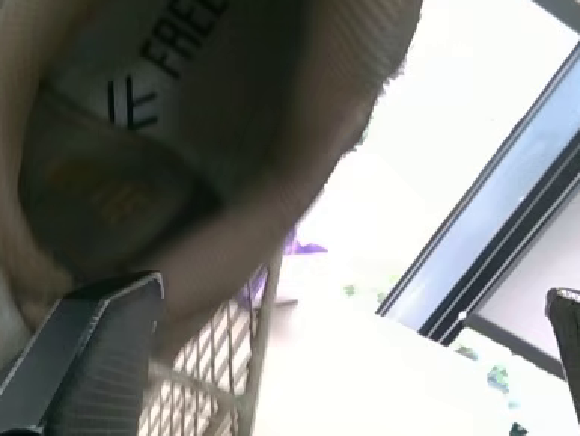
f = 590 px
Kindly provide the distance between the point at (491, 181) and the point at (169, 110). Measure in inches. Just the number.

31.0

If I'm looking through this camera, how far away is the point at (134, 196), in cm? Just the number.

12.4

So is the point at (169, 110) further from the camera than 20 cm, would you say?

No.

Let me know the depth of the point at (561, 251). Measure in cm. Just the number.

81.6

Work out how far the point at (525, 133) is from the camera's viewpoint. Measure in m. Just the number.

0.829

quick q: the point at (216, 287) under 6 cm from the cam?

No.

